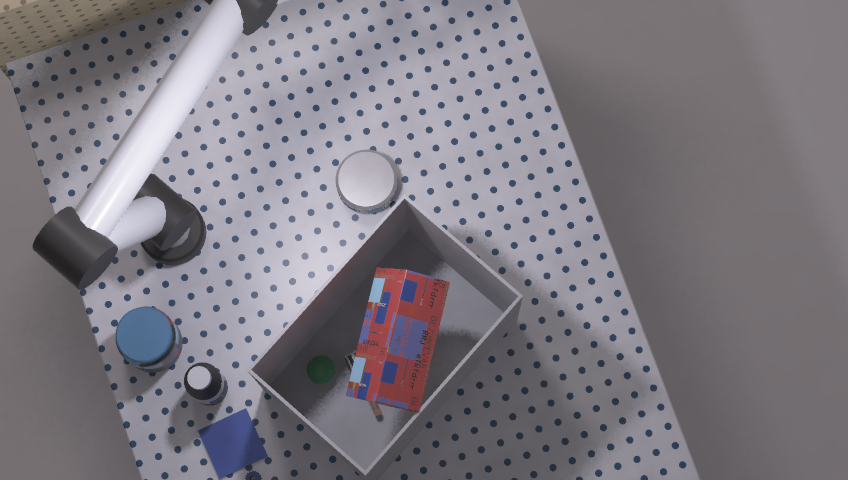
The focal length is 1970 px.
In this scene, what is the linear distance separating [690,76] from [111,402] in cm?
114.2

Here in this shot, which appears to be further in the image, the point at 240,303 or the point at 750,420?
the point at 750,420

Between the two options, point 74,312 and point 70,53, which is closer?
point 70,53

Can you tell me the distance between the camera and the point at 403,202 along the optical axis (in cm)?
253.2

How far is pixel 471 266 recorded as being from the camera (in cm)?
257.6

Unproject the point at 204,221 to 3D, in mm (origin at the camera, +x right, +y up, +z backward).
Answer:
(-304, 26, -2734)

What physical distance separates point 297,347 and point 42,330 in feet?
2.790

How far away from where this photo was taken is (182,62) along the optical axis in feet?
8.130

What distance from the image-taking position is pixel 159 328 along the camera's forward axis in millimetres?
2614

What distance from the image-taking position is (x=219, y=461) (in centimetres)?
267.5

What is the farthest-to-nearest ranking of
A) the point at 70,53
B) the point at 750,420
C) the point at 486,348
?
1. the point at 750,420
2. the point at 70,53
3. the point at 486,348

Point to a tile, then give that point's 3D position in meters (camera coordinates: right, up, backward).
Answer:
(232, 443), at (-0.260, -0.276, -2.679)

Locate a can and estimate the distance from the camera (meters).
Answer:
(366, 181), 2.710 meters

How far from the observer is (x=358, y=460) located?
105.24 inches

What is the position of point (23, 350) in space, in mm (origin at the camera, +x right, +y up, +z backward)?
(-681, -188, -3356)

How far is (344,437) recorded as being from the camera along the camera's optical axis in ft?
8.790

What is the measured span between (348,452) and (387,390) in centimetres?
25.9

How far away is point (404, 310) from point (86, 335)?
106.3 cm

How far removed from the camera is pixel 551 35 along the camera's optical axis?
3446 mm
